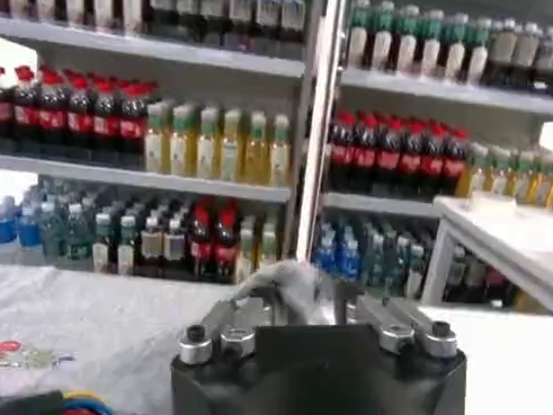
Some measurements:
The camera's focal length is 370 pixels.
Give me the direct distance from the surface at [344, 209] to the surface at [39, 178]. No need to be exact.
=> 111cm
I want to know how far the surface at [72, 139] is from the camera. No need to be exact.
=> 109cm
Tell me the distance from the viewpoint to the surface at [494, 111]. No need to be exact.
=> 139cm
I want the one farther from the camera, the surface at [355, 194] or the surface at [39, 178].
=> The surface at [39, 178]
